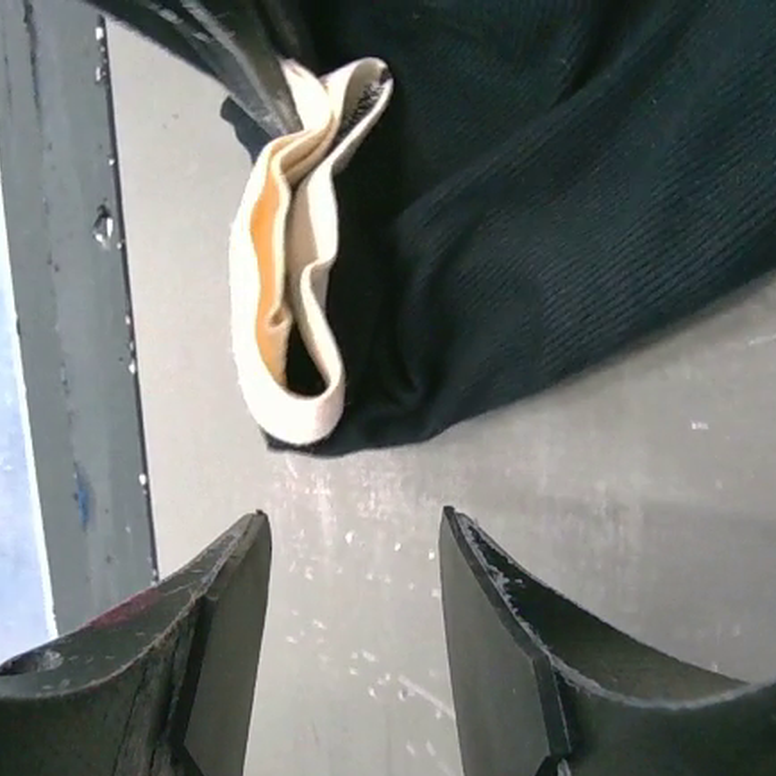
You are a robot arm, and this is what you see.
Q: lateral offset of the black fabric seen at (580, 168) from the end effector's fingertips. A rough figure will do. Tell me briefly. Answer: 2 in to the right.
How far should I advance the hand so its fingertips are level with the black fabric? A rough figure will do. Tell me briefly. Answer: About 3 in, forward only.
